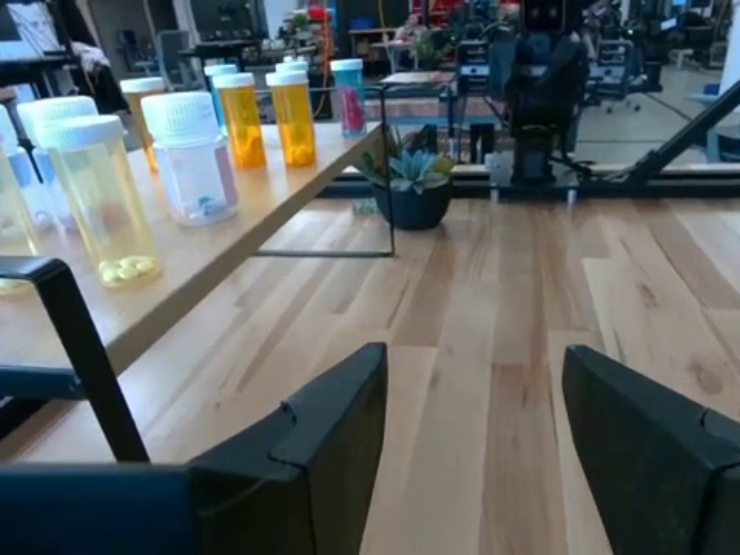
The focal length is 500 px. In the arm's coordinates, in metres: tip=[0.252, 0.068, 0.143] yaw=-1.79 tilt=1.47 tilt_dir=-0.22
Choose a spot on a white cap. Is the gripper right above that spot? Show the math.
White cap: pixel (77, 131)
Spot straight below the gripper: below the image
Offset right in the image ≈ -0.129 m
Offset up in the image ≈ 0.081 m
Image right, in the arm's axes = (cos(yaw), sin(yaw)) = (cos(-1.79), sin(-1.79)) = (-0.217, -0.976)
Image up, in the arm's axes = (-sin(yaw), cos(yaw)) = (0.976, -0.217)
Move = offset right · image right + offset up · image up = -0.129 · (-0.217, -0.976) + 0.081 · (0.976, -0.217) = (0.107, 0.108) m
New position = tip + move = (0.252, 0.068) + (0.107, 0.108) = (0.359, 0.176) m
Length of the move = √(0.107² + 0.108²) = 0.152 m
Lined up (within 0.02 m)? 0.152 ≥ 0.02, so no
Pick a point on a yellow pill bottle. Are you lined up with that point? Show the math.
Yellow pill bottle: pixel (287, 82)
Spot straight below the gripper: below the image
Offset right in the image ≈ -0.107 m
Offset up in the image ≈ 0.259 m
Image right, in the arm's axes = (cos(yaw), sin(yaw)) = (cos(-1.79), sin(-1.79)) = (-0.217, -0.976)
Image up, in the arm's axes = (-sin(yaw), cos(yaw)) = (0.976, -0.217)
Move = offset right · image right + offset up · image up = -0.107 · (-0.217, -0.976) + 0.259 · (0.976, -0.217) = (0.276, 0.048) m
New position = tip + move = (0.252, 0.068) + (0.276, 0.048) = (0.528, 0.116) m
Length of the move = √(0.276² + 0.048²) = 0.280 m
Lined up (within 0.02 m)? 0.280 ≥ 0.02, so no
